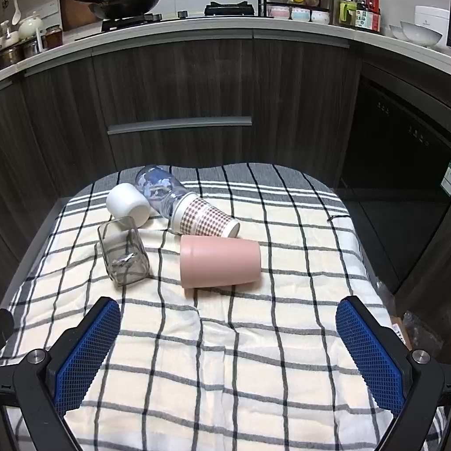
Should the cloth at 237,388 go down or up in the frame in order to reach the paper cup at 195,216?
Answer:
up
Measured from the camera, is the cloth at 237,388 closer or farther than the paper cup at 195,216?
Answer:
closer
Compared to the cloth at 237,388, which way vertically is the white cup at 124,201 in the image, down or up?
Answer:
up
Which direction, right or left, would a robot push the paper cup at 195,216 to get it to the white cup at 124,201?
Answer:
left
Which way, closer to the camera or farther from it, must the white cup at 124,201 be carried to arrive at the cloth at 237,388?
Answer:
closer
